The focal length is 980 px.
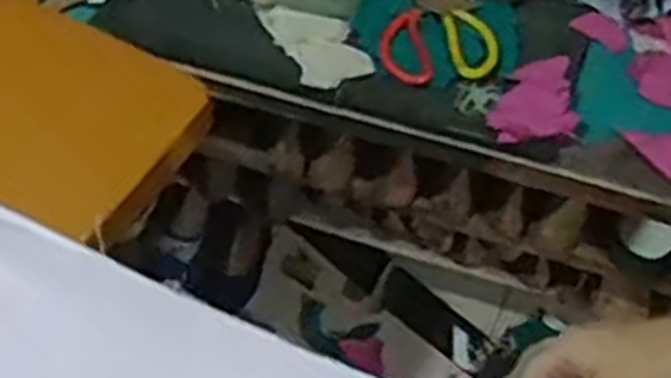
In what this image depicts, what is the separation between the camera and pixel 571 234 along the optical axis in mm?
1152

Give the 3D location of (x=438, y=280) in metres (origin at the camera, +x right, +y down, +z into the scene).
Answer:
(0.169, 0.148, 1.610)

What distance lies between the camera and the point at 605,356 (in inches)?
18.13

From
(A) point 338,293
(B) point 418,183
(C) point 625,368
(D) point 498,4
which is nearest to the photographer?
(C) point 625,368

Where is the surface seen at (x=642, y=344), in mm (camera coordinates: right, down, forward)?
(142, 72, 451)

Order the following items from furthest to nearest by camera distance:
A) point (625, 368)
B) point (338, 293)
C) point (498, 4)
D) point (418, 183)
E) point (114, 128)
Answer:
1. point (338, 293)
2. point (418, 183)
3. point (498, 4)
4. point (114, 128)
5. point (625, 368)

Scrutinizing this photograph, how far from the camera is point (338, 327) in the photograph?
1607 mm

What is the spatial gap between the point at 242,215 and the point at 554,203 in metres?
0.551

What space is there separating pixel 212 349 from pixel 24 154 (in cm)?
43.6

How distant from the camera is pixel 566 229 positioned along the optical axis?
1.143 meters

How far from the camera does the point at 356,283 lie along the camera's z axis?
1641 millimetres

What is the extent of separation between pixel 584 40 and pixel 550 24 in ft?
0.140

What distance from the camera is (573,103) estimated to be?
3.409ft

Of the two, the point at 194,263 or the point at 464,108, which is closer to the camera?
the point at 464,108

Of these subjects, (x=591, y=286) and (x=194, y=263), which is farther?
(x=194, y=263)

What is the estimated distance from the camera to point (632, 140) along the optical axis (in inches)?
40.31

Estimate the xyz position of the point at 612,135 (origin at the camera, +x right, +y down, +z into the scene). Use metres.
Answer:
(0.293, -0.057, 1.021)

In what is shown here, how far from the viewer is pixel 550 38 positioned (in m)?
1.097

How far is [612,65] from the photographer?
1.086 meters

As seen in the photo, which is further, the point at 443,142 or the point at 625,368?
the point at 443,142

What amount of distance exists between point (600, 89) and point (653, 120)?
0.065 m

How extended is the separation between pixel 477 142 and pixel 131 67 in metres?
0.360

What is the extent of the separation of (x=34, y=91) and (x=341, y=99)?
0.316m
